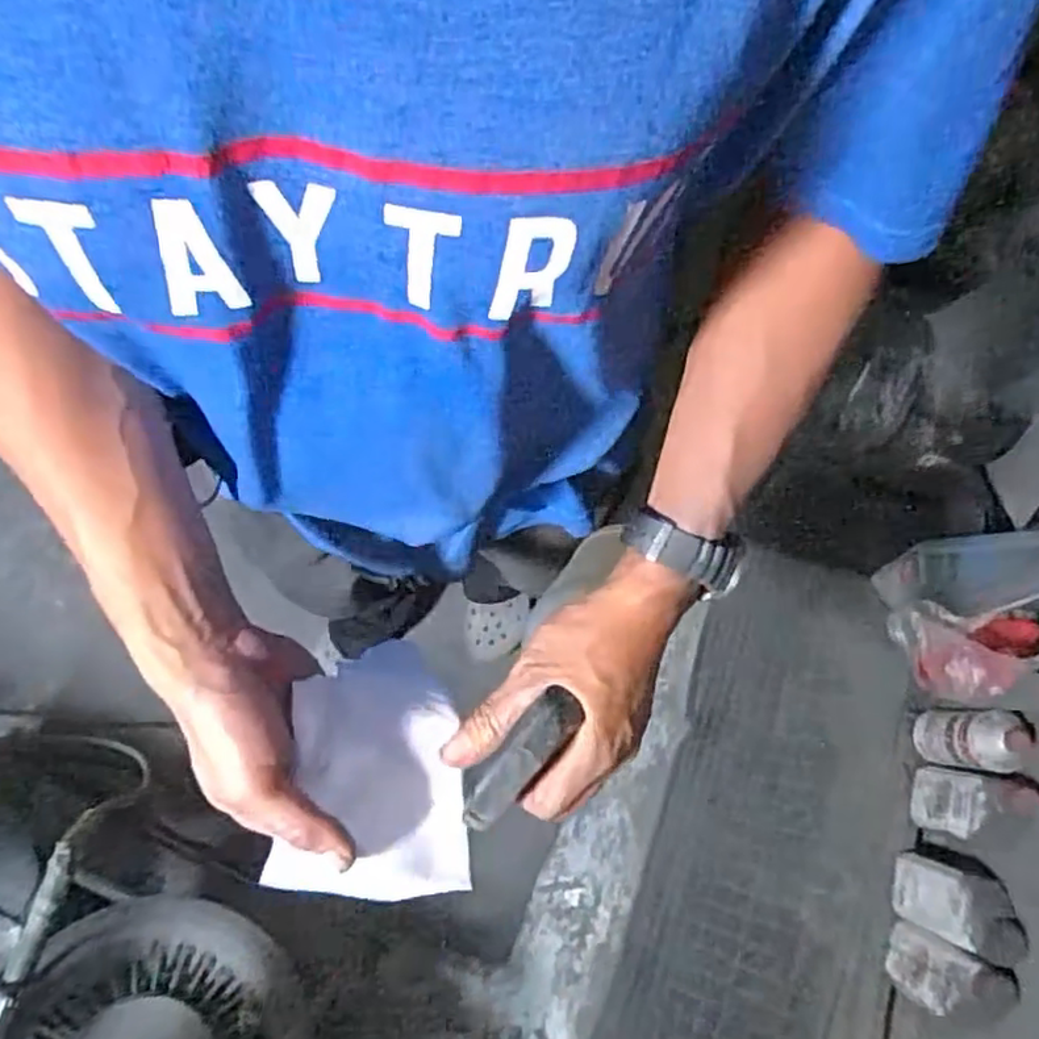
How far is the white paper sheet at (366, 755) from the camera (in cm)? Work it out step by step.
Edges: (387, 643), (387, 902)
Physical size: about 15.0 cm
Apparent size = 902 - 643 = 259 px
Focal length: about 790 px
Depth = focal length * physical size / apparent size = 790 * 15.0 / 259 = 45.8 cm
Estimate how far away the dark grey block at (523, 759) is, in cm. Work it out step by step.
Edges: (576, 700), (463, 820)
Physical size: about 8.7 cm
Apparent size = sqrt((576 - 463)^2 + (820 - 700)^2) = 165 px
Depth = focal length * physical size / apparent size = 790 * 8.7 / 165 = 41.7 cm
